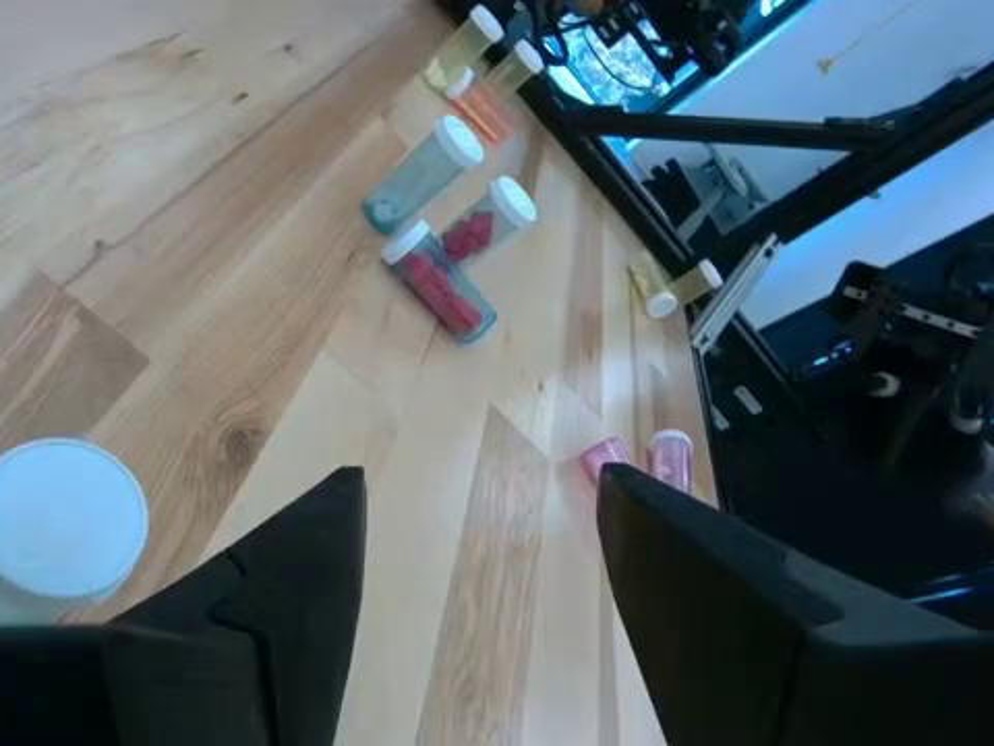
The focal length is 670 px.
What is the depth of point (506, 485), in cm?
30.9
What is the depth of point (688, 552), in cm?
7.7
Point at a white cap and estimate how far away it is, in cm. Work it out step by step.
Location: (458, 141)
Endpoints: (439, 122), (479, 161)
Span in the image = √((479 - 439)² + (161 - 122)²) = 56 px
Physical span ≈ 2.5 cm
Distance = focal length · physical span / span in the image = 670 · 2.5 / 56 = 29.9 cm
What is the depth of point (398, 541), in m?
0.242
